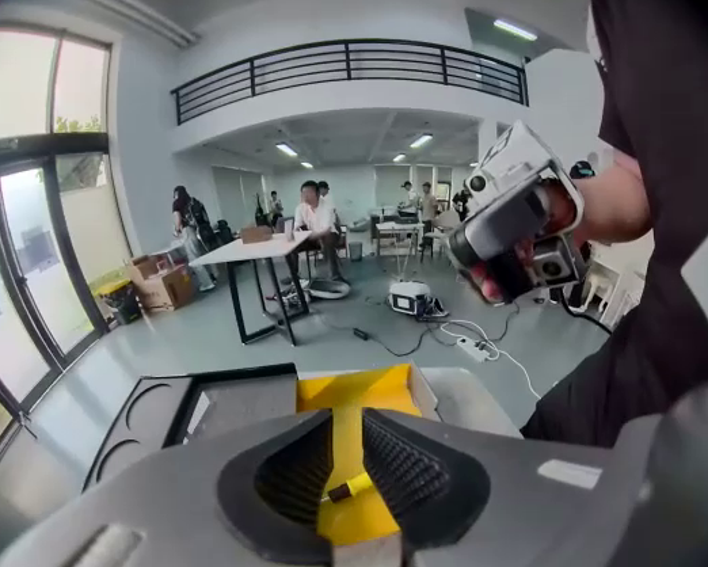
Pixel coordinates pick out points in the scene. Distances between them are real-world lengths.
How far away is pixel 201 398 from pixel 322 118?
4261 millimetres

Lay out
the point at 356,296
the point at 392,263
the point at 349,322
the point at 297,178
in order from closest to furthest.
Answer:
the point at 349,322, the point at 356,296, the point at 392,263, the point at 297,178

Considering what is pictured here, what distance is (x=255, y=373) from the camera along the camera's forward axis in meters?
0.240

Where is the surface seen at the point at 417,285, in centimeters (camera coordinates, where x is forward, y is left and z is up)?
(179.1, -56.3, -1.2)

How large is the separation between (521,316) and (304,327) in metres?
2.050

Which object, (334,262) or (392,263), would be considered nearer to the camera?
(334,262)

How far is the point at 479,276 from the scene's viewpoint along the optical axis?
0.527ft

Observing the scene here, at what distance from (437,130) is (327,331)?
15.214 feet

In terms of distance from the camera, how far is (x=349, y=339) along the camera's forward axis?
155.0 cm

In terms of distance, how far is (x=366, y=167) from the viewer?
5.459 metres

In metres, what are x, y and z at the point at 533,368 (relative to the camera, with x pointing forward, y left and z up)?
(1.084, -1.258, -0.550)

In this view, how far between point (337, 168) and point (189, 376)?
20.534 ft

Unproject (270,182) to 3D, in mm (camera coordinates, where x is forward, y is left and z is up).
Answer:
(5600, 2438, 3063)

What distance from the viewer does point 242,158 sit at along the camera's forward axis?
4682 millimetres

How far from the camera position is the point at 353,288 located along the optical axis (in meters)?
2.401

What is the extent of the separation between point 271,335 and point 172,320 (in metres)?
1.476

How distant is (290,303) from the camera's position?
2.023 metres

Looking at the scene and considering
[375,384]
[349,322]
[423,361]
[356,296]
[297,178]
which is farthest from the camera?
[297,178]

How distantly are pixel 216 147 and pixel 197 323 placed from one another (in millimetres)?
4067

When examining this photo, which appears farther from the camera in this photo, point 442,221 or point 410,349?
point 442,221

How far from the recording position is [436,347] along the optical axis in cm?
140.4

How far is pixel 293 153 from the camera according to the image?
451.5 cm
